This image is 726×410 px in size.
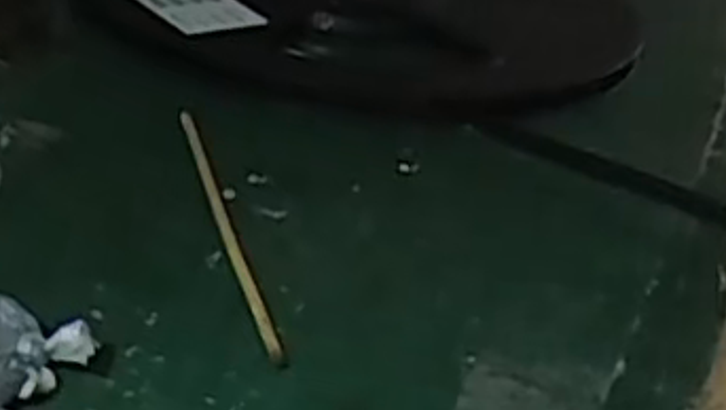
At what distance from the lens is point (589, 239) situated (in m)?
0.498

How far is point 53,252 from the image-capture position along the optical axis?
1.399 ft

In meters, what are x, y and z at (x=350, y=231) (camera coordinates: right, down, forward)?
(-0.005, 0.010, 0.476)

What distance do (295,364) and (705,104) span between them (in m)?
0.327

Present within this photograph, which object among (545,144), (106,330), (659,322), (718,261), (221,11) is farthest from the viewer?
(221,11)

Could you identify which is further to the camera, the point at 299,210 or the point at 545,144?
the point at 545,144

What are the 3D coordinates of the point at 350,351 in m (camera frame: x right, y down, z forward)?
(-0.004, 0.049, 0.401)

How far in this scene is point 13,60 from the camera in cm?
56.0

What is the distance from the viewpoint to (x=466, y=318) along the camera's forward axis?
1.397 ft

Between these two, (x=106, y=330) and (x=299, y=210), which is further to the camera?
(x=299, y=210)

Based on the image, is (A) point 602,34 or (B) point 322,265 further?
(A) point 602,34

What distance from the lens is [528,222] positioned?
1.649 ft

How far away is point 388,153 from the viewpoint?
1.756 feet

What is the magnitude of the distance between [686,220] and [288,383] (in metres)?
0.210

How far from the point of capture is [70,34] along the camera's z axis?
0.590 m

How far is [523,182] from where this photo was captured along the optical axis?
0.530m

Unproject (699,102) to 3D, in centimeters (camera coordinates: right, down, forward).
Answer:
(16.8, -5.1, 63.4)

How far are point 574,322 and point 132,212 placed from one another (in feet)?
0.543

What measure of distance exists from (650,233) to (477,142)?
8.8cm

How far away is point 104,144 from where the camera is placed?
498mm

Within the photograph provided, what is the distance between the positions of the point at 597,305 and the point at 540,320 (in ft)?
0.089

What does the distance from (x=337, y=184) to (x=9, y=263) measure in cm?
14.5

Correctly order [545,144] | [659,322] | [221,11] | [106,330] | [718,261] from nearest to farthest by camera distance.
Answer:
1. [106,330]
2. [659,322]
3. [718,261]
4. [545,144]
5. [221,11]
